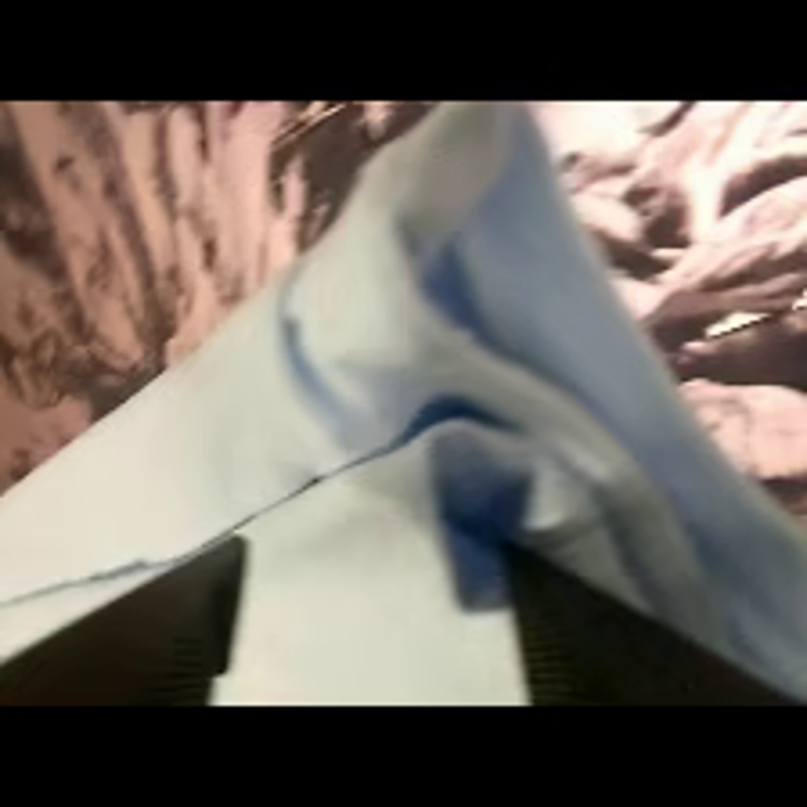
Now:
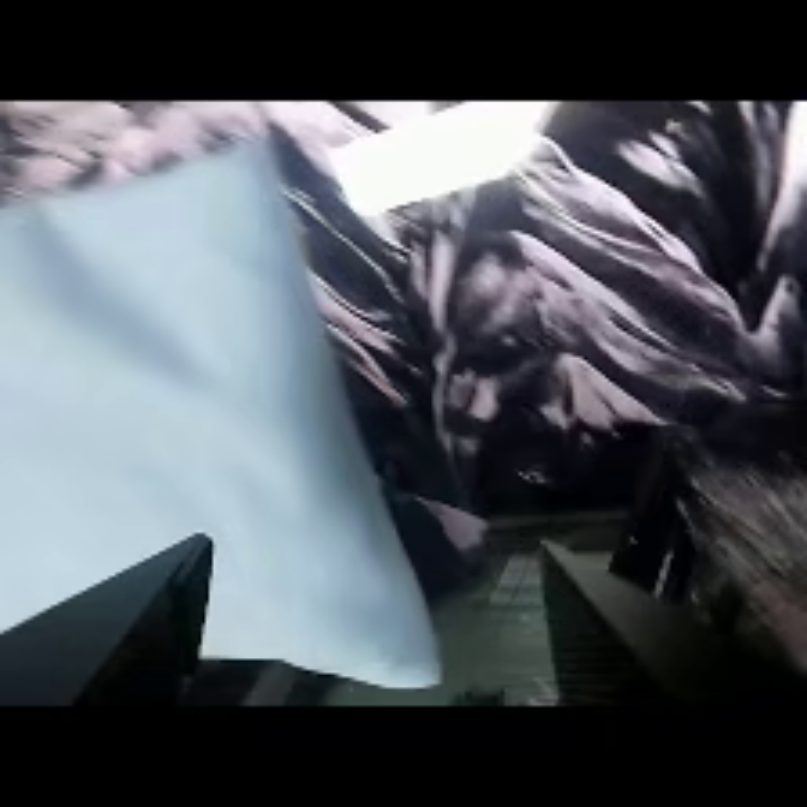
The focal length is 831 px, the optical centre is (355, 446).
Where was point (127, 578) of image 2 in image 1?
on the gripper
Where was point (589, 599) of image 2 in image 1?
on the gripper
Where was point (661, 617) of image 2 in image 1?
on the gripper
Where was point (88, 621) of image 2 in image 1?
on the gripper
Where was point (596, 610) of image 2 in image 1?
on the gripper
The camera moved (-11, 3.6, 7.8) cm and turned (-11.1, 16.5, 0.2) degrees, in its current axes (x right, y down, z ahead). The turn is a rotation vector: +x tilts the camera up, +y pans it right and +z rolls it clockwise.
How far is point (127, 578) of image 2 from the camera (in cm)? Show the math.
Match in image 1: it moves with the camera, so can't triangulate
Depth ~ 14.0 cm
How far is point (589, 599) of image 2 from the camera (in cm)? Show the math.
Match in image 1: it moves with the camera, so can't triangulate
Depth ~ 13.6 cm
